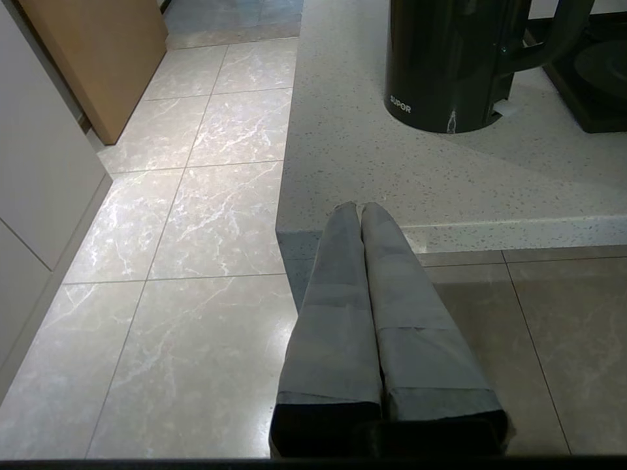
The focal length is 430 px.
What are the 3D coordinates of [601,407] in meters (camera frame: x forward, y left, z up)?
(1.061, -0.744, -0.444)

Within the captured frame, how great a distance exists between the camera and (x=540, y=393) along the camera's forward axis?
110.5 centimetres

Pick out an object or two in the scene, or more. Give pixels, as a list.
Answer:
- kettle (452, 66)
- tiled floor (185, 216)

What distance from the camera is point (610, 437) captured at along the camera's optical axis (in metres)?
1.010

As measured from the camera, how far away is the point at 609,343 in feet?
3.822

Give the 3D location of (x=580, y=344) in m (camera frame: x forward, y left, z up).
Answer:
(1.176, -0.761, -0.313)

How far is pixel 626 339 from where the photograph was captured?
116.7 cm

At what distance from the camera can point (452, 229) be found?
0.374m

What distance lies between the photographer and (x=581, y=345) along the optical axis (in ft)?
3.848

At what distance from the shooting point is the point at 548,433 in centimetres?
103.7

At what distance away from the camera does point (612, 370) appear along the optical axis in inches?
43.98
